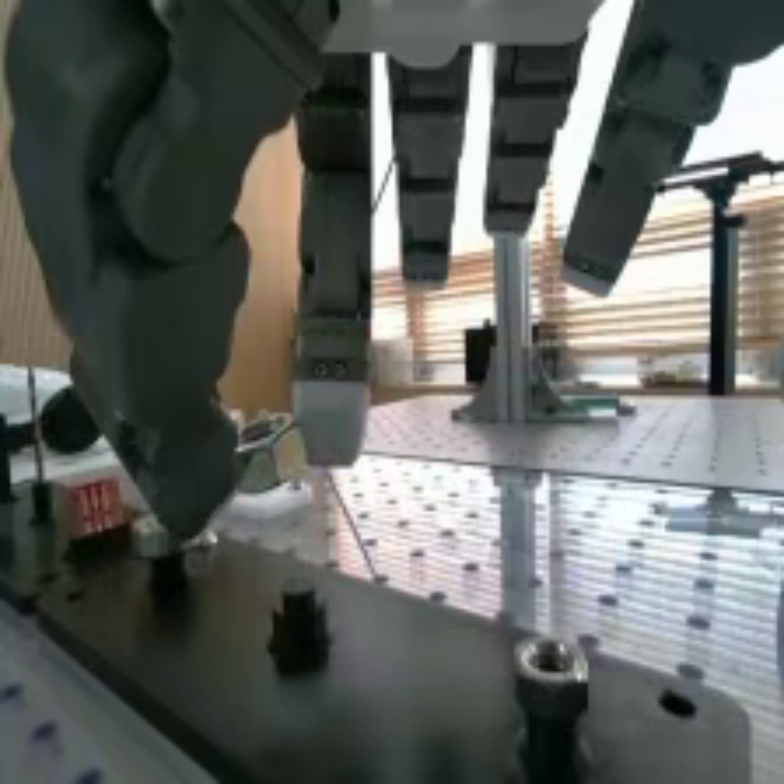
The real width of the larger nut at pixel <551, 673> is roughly 0.011 m.
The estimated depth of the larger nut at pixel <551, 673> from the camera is 0.092 m.
